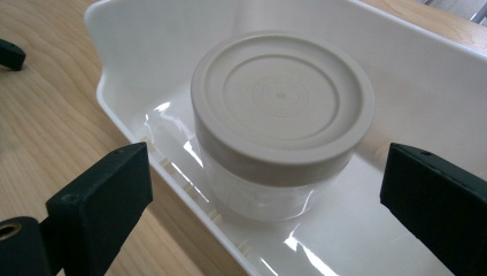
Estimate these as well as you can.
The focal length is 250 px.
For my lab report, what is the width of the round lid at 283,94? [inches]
Approx. 3.0 inches.
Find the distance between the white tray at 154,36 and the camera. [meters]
Approx. 0.178 meters.
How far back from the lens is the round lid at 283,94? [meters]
Approx. 0.115 meters.
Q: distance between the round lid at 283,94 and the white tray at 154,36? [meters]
Approx. 0.116 meters.
